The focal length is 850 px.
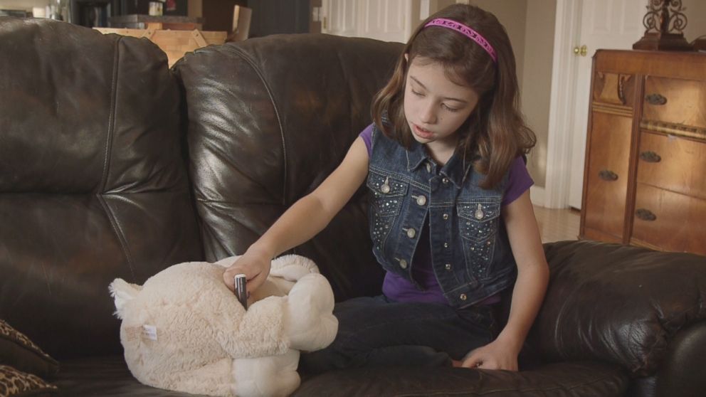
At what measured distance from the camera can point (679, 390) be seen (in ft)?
5.01

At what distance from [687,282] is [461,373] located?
0.46 meters

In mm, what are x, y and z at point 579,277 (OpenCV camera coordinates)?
(467, 162, 1750)

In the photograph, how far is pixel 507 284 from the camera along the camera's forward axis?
1.83m

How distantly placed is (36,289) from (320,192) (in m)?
0.60

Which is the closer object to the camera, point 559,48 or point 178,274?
point 178,274

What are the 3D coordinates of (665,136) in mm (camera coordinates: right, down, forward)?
(1346, -265, 3652)

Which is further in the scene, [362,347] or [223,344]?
[362,347]

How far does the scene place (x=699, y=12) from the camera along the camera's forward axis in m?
4.18

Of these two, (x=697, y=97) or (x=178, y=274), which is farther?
(x=697, y=97)

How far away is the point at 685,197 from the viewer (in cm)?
352

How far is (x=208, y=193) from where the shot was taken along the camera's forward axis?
193cm

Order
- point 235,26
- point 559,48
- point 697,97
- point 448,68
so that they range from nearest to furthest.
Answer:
point 448,68 < point 697,97 < point 559,48 < point 235,26

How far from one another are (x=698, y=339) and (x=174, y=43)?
3044mm

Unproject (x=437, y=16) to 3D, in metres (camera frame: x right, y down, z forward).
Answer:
(0.17, -0.37, 1.75)

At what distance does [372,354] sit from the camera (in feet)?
5.46

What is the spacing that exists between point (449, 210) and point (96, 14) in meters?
5.90

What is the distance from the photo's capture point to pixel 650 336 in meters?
1.51

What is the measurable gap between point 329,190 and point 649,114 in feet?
7.89

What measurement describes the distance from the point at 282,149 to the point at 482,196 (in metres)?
0.49

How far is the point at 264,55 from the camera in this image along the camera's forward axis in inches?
79.6

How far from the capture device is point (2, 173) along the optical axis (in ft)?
5.60

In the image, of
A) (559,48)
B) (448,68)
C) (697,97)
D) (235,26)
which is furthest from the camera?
(235,26)
